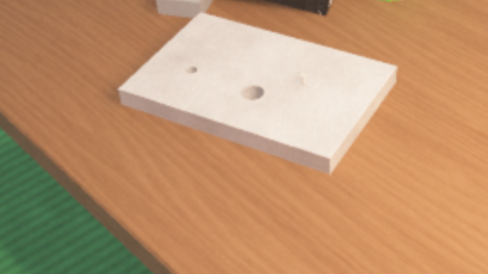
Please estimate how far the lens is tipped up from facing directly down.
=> about 49 deg
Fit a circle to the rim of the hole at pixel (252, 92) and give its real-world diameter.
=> about 0.8 inches
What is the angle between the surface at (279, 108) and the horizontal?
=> about 0 deg
